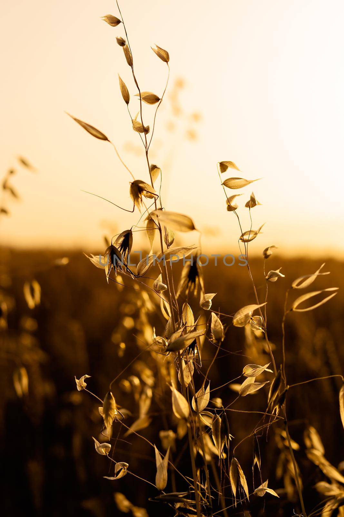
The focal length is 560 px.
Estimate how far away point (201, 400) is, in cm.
30.5
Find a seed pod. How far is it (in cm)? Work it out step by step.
Location: (109, 410)
Edge pixels: (108, 431), (110, 391)
Size in pixels = sqrt((110 - 108)**2 + (431 - 391)**2) = 40 px
Actual size ~ 2.1 cm
Distance from the camera = focal length * actual size / size in pixels = 560 * 2.1 / 40 = 29.4 cm
